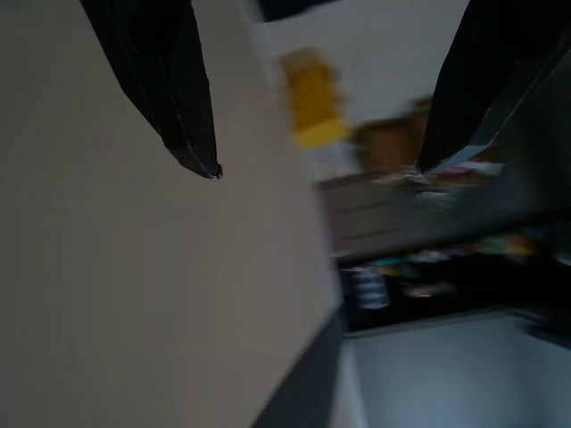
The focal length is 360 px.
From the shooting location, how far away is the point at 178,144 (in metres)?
0.084

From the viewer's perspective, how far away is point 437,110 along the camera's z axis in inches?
3.70

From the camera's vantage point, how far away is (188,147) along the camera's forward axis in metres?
0.085

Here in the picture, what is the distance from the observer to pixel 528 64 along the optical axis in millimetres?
64

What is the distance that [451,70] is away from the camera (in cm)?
8.5

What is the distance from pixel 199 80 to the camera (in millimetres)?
81

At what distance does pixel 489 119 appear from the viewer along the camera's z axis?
0.245 feet

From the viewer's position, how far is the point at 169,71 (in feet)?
0.216

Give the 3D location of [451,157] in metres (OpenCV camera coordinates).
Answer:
(0.043, -0.016, 0.089)

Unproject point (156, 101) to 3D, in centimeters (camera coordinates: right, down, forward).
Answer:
(-2.6, -2.4, 7.1)

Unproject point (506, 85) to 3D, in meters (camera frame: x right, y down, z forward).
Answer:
(0.044, -0.027, 0.068)

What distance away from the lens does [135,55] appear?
0.202 ft
